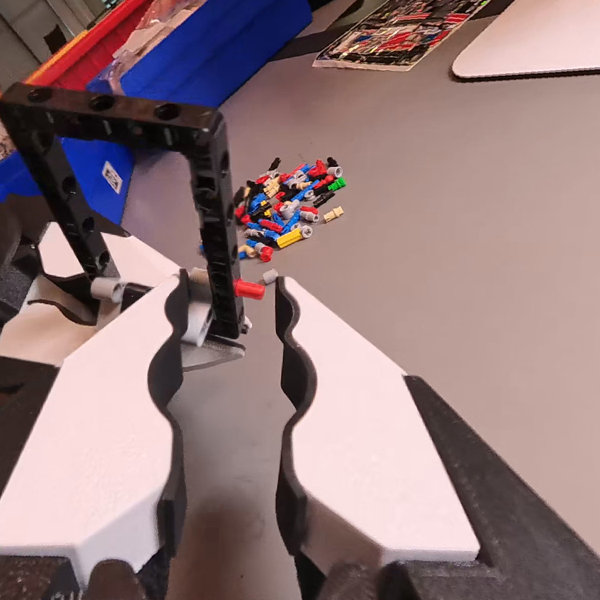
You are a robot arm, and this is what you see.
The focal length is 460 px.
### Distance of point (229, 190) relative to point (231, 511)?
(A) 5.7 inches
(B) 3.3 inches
(A) 5.7 inches

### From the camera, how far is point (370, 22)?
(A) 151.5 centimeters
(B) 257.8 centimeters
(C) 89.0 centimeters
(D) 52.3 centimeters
(D) 52.3 centimeters

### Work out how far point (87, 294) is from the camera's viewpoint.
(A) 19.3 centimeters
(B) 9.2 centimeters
(A) 19.3 centimeters

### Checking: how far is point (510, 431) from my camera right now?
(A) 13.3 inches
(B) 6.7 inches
(B) 6.7 inches

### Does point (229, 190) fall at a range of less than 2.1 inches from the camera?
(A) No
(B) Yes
(A) No

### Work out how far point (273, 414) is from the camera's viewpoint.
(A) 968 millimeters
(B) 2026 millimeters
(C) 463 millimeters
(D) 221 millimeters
(D) 221 millimeters

